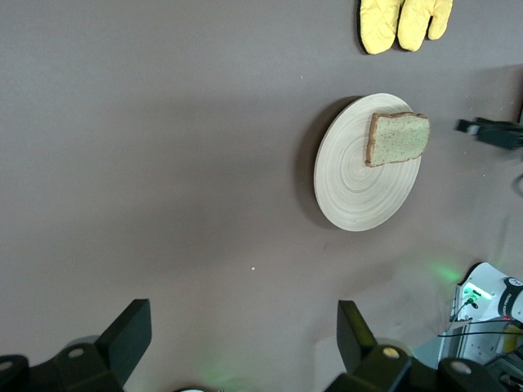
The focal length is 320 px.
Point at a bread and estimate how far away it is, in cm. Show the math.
Location: (397, 139)
Opposite edges: (397, 113), (397, 162)
Size in the image = 162 - 113 = 49 px
Actual size ≈ 11.0 cm
Distance = focal length · actual size / size in the image = 320 · 11.0 / 49 = 71.8 cm
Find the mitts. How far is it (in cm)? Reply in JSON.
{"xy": [404, 22], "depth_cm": 62.1}
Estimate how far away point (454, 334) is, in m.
1.165
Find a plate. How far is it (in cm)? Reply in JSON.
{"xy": [359, 180], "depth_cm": 70.7}
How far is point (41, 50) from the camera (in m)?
0.412
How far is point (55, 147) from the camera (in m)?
0.449
